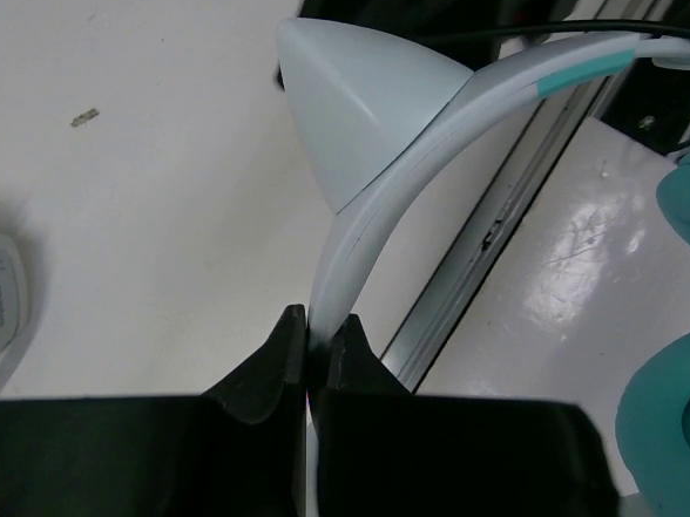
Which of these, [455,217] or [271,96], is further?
[271,96]

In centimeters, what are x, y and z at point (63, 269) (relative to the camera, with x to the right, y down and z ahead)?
(-27.6, 1.0, 44.8)

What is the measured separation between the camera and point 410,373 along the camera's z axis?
41.4cm

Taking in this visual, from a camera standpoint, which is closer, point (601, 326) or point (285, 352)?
point (285, 352)

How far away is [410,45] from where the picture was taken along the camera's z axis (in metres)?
0.12

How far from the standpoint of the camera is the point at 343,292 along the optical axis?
0.12 m

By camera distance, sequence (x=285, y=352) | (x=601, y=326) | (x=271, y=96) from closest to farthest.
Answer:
(x=285, y=352), (x=601, y=326), (x=271, y=96)

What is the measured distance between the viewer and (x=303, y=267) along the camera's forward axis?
43.4 centimetres

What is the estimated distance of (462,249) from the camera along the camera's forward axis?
16.96 inches

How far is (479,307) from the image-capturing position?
0.41 meters

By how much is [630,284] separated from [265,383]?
42.2cm

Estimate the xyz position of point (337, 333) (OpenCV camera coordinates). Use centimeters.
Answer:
(-0.2, 1.9, 11.9)

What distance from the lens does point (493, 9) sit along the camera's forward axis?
0.514 ft

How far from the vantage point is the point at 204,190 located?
45.3 centimetres

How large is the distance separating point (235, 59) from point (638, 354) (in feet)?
1.56

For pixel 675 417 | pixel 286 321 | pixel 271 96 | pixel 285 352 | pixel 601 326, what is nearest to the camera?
pixel 285 352

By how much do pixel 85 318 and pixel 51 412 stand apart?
467 mm

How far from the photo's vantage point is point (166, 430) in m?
0.03

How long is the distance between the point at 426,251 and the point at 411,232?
0.02 metres

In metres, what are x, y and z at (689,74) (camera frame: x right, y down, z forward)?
(0.323, -0.172, 0.431)

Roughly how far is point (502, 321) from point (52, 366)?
1.387 feet

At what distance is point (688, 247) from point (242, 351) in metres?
0.42

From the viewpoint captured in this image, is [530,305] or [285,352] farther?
[530,305]
